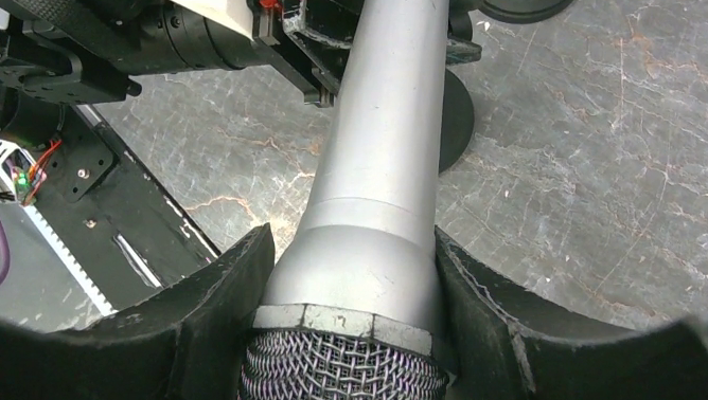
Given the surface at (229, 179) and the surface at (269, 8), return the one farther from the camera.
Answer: The surface at (229, 179)
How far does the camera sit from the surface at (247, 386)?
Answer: 89 mm
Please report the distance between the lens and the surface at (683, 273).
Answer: 369 mm
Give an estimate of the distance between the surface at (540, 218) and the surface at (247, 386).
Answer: 355 mm
